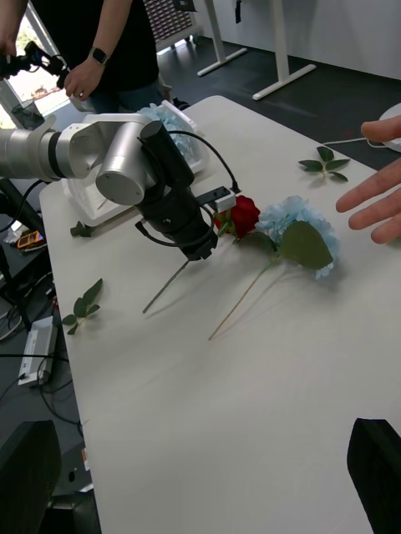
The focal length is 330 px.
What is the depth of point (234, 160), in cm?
87.2
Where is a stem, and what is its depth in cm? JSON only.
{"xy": [275, 260], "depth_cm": 61.2}
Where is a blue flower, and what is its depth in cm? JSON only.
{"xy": [275, 221], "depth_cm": 59.4}
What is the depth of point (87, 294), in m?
0.705
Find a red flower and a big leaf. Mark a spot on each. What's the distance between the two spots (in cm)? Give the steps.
Red flower: pixel (246, 214), depth ≈ 63.3 cm
Big leaf: pixel (300, 242), depth ≈ 53.1 cm
Difference in the image plane ≈ 9.6 cm
Depth difference = 63.3 - 53.1 = 10.2 cm
Total distance = sqrt(difference in the image plane^2 + depth difference^2) = sqrt(9.6^2 + 10.2^2) = 14.0 cm
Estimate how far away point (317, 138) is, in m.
2.091
